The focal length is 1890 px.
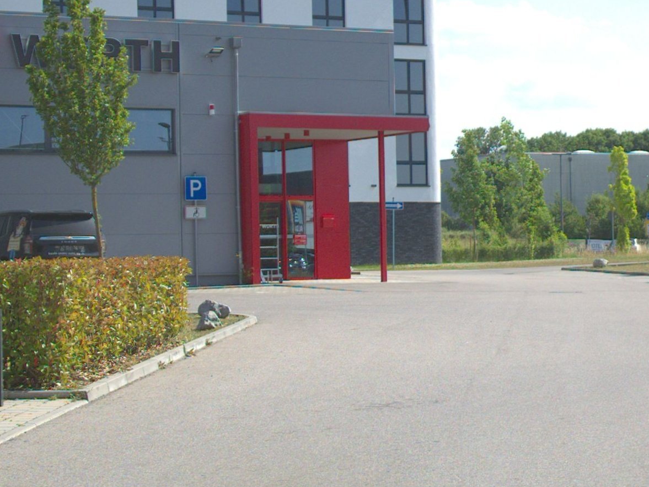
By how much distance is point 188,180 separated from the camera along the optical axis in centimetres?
4795

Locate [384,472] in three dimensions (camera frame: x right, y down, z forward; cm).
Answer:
(36, 138, 1141)

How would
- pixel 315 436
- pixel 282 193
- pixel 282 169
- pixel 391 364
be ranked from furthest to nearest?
pixel 282 169, pixel 282 193, pixel 391 364, pixel 315 436

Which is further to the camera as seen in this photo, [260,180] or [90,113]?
[260,180]

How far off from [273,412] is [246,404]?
27.0 inches

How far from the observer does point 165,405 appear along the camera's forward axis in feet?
51.8

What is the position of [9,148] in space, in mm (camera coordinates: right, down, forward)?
(-7597, -2278, 45964)

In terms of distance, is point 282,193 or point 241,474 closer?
point 241,474

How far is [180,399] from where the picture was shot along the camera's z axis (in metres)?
16.5

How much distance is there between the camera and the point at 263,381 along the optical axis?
1836 centimetres

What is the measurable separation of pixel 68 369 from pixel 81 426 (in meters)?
2.32

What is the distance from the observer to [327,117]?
49008 millimetres

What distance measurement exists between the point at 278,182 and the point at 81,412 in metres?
33.3

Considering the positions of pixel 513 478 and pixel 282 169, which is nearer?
pixel 513 478

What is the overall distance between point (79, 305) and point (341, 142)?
38213 millimetres

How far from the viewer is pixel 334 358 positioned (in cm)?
2156

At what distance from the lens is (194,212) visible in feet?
158

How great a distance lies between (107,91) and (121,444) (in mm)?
18573

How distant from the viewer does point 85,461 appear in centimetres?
1205

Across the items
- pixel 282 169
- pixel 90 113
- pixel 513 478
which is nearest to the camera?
pixel 513 478

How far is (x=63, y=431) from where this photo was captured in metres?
13.9

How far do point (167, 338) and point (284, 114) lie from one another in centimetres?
2722

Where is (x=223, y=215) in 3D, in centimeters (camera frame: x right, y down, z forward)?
(-255, -69, 4812)
